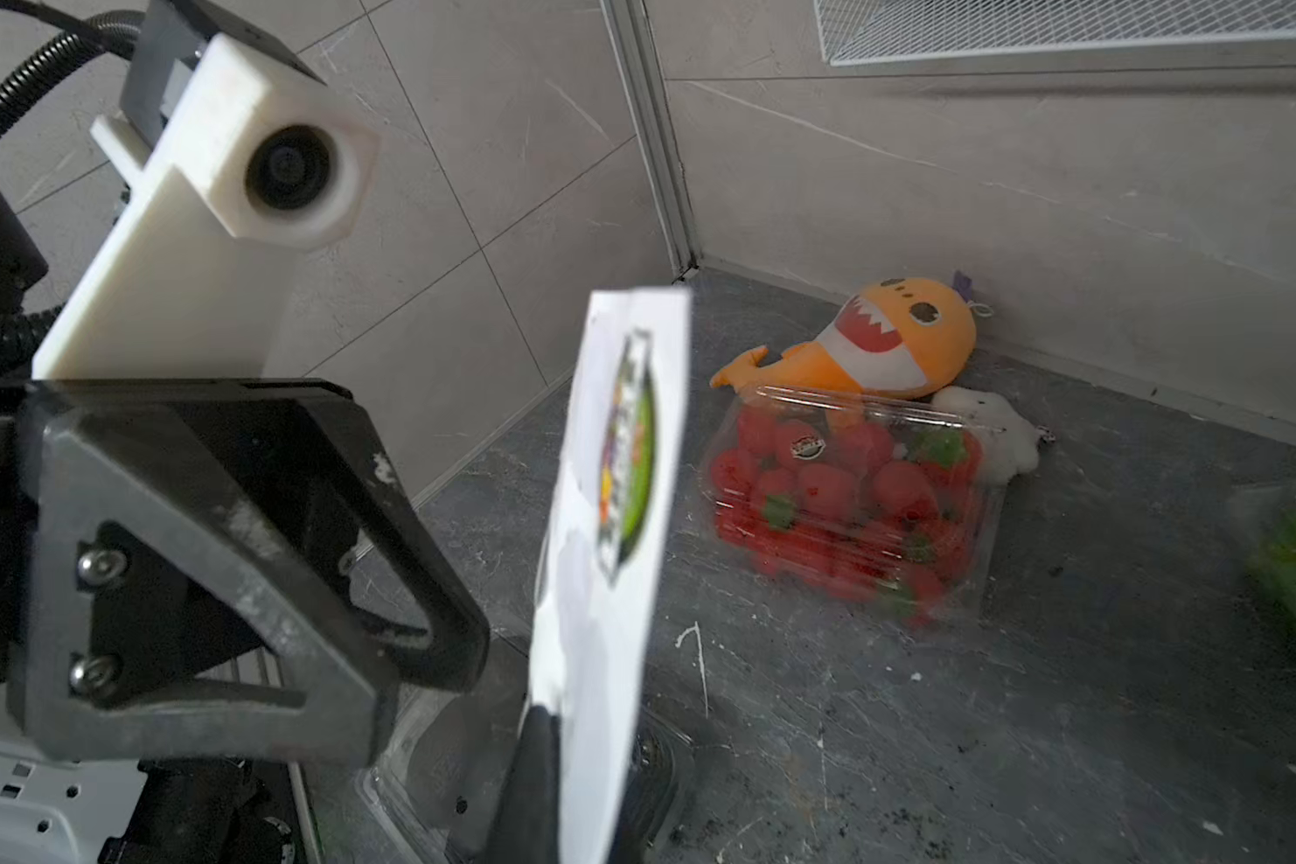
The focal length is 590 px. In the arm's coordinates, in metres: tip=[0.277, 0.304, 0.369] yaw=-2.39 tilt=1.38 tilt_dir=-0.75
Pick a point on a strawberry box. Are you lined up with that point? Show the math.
Strawberry box: pixel (848, 500)
Spot straight below the gripper: (573, 733)
Offset right in the image ≈ 0.117 m
Offset up in the image ≈ 0.257 m
Image right, in the arm's axes = (cos(yaw), sin(yaw)) = (cos(-2.39), sin(-2.39)) = (-0.731, -0.683)
Image up, in the arm's axes = (-sin(yaw), cos(yaw)) = (0.683, -0.731)
Move = offset right × image right + offset up × image up = 0.117 × (-0.731, -0.683) + 0.257 × (0.683, -0.731) = (0.090, -0.268) m
Target = tip + move = (0.277, 0.304) + (0.090, -0.268) = (0.367, 0.036) m
Length of the move = √(0.090² + (-0.268)²) = 0.283 m
Lined up (within 0.02 m)? 0.283 ≥ 0.02, so no
